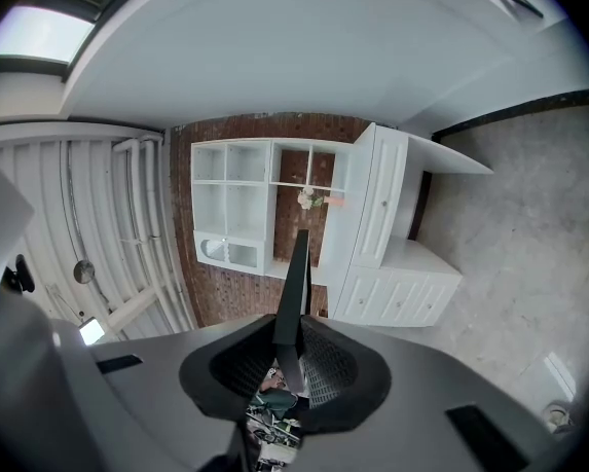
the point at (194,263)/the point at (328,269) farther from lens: the point at (194,263)
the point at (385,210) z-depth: 24 inches
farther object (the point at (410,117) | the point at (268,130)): the point at (268,130)
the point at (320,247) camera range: 54 inches
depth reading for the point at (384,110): 31 inches
